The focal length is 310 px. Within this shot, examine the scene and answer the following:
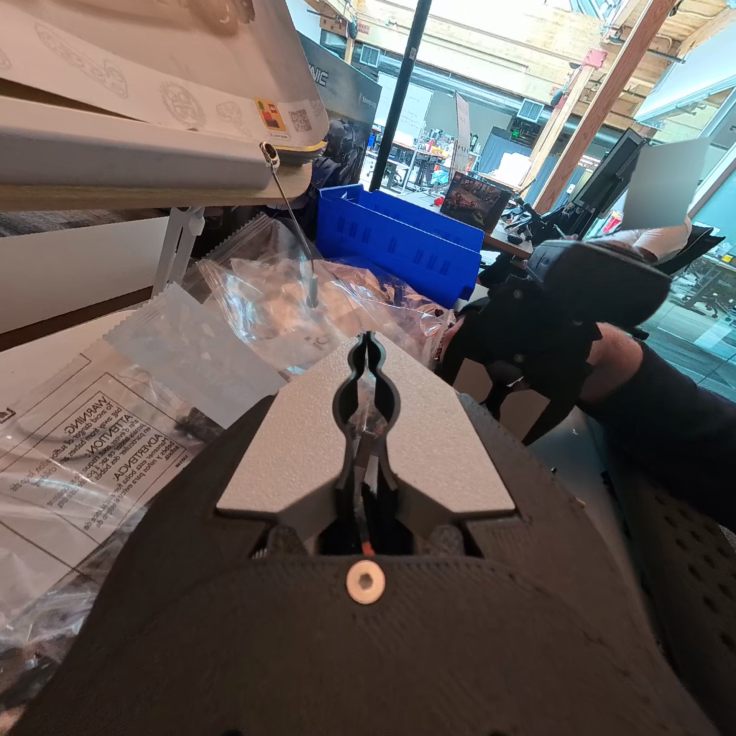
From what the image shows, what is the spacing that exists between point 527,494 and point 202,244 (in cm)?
46.6

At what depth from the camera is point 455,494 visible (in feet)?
0.22

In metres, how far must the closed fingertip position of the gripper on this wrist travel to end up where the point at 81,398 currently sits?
0.21

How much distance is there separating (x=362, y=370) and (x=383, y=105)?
20.137ft

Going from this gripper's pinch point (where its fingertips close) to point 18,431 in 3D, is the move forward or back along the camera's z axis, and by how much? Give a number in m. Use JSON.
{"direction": "forward", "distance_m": 0.033}

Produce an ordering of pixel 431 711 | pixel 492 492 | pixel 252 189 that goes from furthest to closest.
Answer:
1. pixel 252 189
2. pixel 492 492
3. pixel 431 711

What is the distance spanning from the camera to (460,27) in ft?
15.84

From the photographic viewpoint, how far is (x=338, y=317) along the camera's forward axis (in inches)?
12.85

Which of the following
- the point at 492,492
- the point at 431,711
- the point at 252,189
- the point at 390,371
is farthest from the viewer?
the point at 252,189

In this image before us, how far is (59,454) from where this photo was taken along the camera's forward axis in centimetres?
18.4

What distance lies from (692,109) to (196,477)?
22.702 feet

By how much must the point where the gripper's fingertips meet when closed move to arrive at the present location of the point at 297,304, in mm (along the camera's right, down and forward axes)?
(-73, -50, 168)

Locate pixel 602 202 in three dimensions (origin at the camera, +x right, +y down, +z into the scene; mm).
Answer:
(1118, -786, 1470)

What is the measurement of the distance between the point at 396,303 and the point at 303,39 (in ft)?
1.07

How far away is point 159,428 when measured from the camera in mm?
214

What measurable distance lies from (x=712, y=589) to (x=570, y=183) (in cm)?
516.4

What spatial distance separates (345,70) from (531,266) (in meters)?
0.47

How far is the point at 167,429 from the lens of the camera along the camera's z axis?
0.21 meters

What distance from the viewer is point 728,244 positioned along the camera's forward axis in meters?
3.21

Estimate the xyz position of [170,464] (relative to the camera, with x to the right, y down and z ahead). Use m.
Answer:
(-0.127, 0.062, 0.199)

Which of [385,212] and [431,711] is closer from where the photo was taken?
[431,711]

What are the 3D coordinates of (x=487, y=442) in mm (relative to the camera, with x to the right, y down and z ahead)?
(30, 19, 79)

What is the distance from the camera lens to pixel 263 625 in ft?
0.15

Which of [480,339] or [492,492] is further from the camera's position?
[480,339]

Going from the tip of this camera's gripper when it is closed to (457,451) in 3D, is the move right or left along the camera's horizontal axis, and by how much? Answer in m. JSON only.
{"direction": "right", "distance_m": 0.022}

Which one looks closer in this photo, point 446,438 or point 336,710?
point 336,710

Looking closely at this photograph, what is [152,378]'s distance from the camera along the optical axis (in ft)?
0.78
